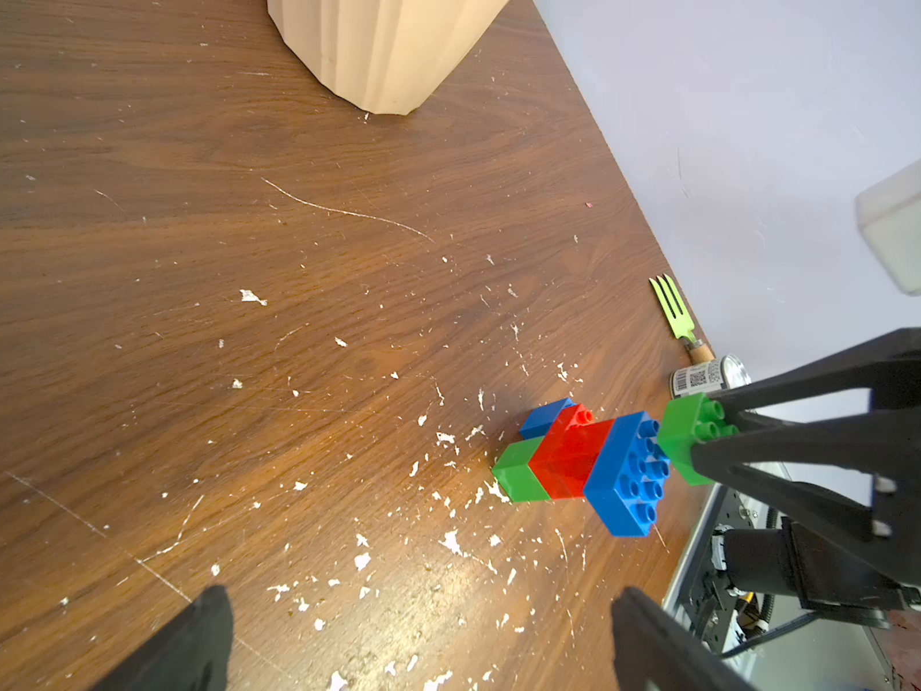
**Along the tool's pointing axis, how far past the tip is the green leg at (x=519, y=473)?
1) 16 centimeters
2) 32 centimeters**
1

**What is the forward (approach-axis) distance from the jaw tips to the long blue head brick?
1) 10 centimeters
2) 4 centimeters
3) 2 centimeters
4) 6 centimeters**
1

**How far left/right must the TCP travel to sit in line with the blue leg at (x=547, y=416)?
1) left: 11 centimeters
2) right: 11 centimeters**
2

**In which direction and by how much should the end effector translate sideways to align with the green leg at (x=519, y=473)?
1) right: 8 centimeters
2) left: 8 centimeters**
1

**fingertips to the blue leg at (x=547, y=416), forward component along the approach axis only?
1) 21 centimeters
2) 13 centimeters**
1

**Does the end effector need a leftward or rightward shift to align with the long blue head brick?
1) right
2) left**
1

